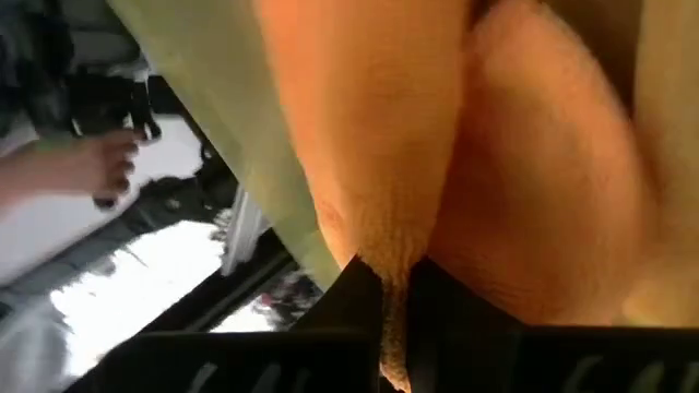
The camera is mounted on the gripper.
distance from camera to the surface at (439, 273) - 82 millimeters
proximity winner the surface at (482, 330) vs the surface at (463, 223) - The surface at (482, 330)
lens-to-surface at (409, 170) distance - 87 millimeters
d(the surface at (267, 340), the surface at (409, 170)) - 60 millimeters
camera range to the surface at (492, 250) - 94 millimeters
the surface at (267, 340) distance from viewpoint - 35 millimeters
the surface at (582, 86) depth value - 81 millimeters
